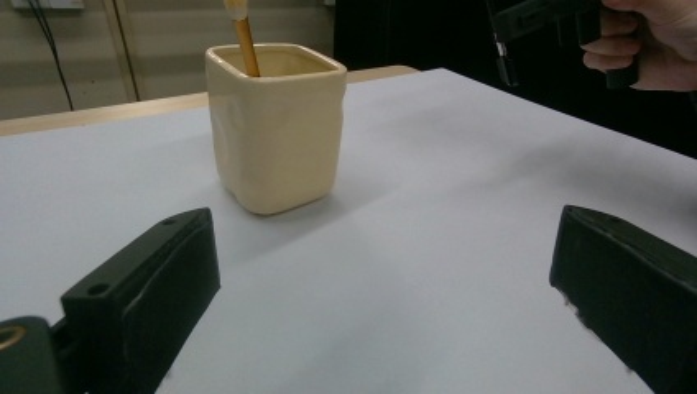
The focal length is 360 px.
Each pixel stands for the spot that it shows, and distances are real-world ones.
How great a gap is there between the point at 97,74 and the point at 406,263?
1391mm

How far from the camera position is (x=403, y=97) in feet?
1.766

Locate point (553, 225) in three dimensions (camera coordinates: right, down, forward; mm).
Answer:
(181, 26, 315)

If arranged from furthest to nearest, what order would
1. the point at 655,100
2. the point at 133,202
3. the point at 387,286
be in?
the point at 655,100 > the point at 133,202 > the point at 387,286

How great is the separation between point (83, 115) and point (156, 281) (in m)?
0.475

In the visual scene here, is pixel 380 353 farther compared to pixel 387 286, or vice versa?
pixel 387 286

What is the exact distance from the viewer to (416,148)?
1.334 ft

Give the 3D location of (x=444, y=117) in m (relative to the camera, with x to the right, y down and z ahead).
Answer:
(0.132, -0.110, 0.492)

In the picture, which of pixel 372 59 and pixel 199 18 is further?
pixel 372 59

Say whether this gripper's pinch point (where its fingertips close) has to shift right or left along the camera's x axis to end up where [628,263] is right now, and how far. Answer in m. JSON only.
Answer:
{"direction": "right", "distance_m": 0.043}

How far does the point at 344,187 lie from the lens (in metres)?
0.326

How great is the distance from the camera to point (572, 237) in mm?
78

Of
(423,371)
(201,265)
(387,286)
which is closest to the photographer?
(201,265)

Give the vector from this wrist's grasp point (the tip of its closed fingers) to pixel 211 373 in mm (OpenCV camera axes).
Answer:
(-79, 82, 65)

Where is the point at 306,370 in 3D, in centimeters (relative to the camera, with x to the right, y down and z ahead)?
(-2.2, 9.0, 18.5)

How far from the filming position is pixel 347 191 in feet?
1.057

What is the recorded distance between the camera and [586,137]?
0.492 meters

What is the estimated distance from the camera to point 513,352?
20.7 cm

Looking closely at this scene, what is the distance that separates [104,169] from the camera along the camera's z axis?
0.305 m

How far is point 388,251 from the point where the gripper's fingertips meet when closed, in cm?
15.5

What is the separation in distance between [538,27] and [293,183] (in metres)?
0.242

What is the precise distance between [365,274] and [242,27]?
0.555ft

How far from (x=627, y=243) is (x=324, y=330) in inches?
6.61

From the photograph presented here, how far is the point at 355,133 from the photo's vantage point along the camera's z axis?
42.0 centimetres

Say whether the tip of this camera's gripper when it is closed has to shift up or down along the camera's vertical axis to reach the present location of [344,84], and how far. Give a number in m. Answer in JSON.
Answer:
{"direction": "up", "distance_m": 0.087}

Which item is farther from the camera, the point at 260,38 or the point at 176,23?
the point at 260,38

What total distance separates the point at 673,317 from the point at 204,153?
0.351 metres
